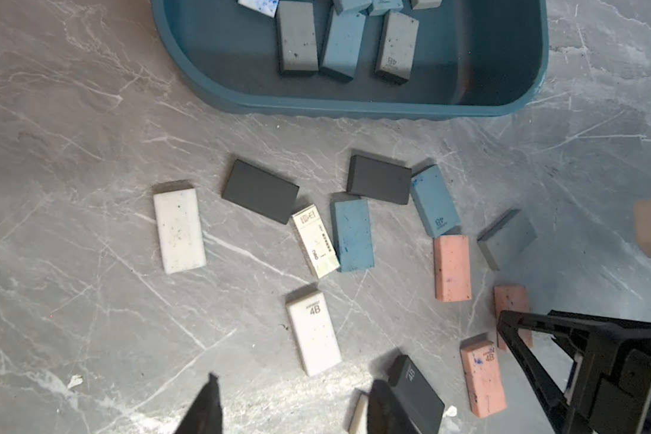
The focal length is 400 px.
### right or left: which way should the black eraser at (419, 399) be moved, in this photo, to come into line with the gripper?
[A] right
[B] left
B

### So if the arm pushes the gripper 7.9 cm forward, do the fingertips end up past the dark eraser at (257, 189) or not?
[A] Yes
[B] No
B

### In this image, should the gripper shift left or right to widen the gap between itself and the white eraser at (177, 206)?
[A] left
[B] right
B

